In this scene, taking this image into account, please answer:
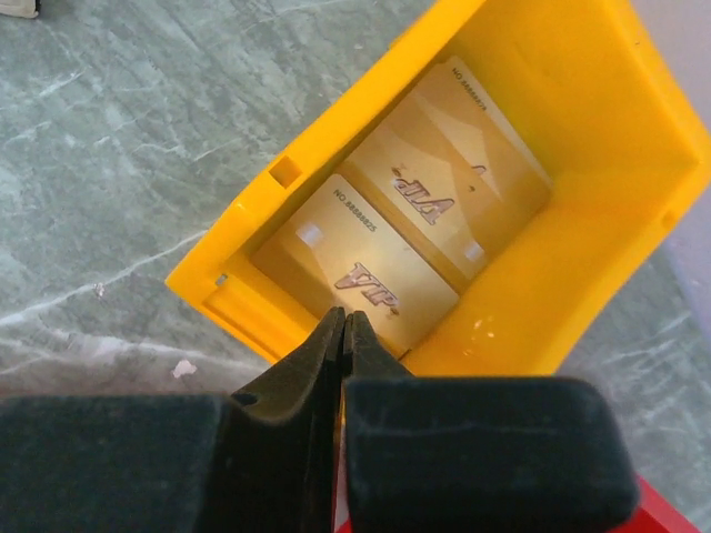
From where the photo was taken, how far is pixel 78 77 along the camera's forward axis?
168mm

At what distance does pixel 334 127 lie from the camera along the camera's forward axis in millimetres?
123

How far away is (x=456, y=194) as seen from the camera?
8.12 inches

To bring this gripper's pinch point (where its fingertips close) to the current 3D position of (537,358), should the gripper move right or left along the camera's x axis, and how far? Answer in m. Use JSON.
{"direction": "right", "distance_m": 0.064}

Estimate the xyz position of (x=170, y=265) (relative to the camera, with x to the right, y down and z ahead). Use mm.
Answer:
(-83, 1, 188)

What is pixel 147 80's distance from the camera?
175mm

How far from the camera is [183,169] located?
0.603 feet

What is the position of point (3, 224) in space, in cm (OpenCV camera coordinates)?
(-14.0, -1.5, 16.8)

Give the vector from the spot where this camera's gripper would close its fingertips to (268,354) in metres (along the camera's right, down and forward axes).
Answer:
(-0.034, 0.019, 0.021)

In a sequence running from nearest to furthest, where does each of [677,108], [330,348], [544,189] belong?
[330,348] → [677,108] → [544,189]

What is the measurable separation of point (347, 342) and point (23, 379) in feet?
0.51

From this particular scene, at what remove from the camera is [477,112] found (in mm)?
203

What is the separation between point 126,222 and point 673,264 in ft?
0.99

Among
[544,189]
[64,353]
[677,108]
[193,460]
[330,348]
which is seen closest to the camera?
[193,460]

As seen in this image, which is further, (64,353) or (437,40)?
(64,353)

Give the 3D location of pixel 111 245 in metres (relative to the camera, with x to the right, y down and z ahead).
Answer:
(-0.105, -0.007, 0.180)

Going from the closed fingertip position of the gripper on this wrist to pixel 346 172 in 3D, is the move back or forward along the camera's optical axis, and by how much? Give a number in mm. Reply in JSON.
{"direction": "forward", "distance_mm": 41}

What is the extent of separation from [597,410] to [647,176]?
0.18 m

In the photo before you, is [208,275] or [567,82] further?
[567,82]

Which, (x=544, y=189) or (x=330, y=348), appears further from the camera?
(x=544, y=189)

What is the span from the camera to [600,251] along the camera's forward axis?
169mm

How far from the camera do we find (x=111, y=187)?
6.97 inches

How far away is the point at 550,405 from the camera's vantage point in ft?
0.11

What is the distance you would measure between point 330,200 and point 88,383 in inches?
5.12

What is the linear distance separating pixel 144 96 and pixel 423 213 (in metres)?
0.13

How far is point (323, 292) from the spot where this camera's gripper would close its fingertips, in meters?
0.05
